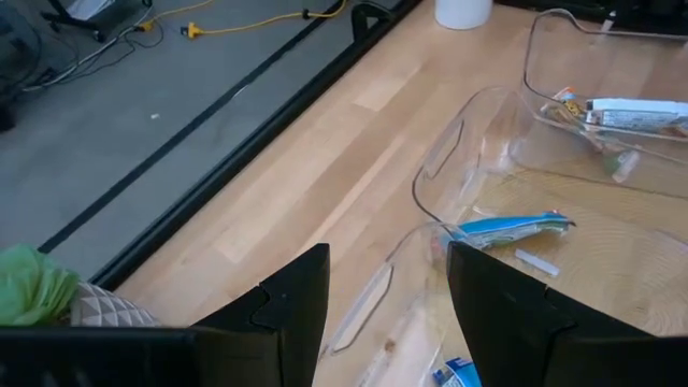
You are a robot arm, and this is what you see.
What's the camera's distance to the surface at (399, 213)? about 0.40 metres
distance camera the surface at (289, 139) about 0.50 metres
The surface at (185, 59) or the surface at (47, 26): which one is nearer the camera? the surface at (185, 59)
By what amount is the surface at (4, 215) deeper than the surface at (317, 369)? about 1.46 metres
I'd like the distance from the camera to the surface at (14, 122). about 2.24 metres
